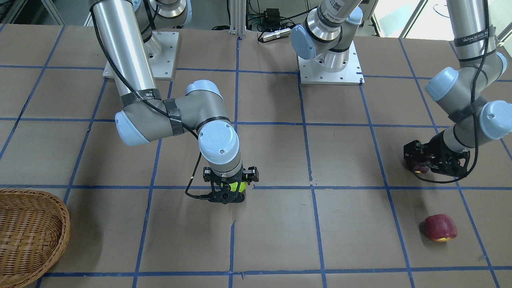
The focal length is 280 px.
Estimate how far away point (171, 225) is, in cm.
79.1
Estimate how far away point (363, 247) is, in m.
0.785
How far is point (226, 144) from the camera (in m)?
0.524
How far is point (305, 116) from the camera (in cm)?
99.9
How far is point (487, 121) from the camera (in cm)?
59.3
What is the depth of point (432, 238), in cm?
77.1
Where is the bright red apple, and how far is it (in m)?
(440, 228), 0.755 m
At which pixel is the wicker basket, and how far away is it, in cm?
(35, 227), 75.2 cm
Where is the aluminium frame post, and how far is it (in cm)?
(238, 8), 108.6 cm
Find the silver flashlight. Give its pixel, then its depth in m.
(276, 34), 1.182 m
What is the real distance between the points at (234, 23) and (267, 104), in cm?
39.3
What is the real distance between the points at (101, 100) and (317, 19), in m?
0.783
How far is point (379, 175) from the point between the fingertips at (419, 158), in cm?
13.4
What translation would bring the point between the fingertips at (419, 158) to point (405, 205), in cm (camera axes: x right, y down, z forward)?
-6.1, 14.1, -3.1
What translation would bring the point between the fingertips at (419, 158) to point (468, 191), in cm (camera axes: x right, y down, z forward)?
15.9, 10.3, 0.2
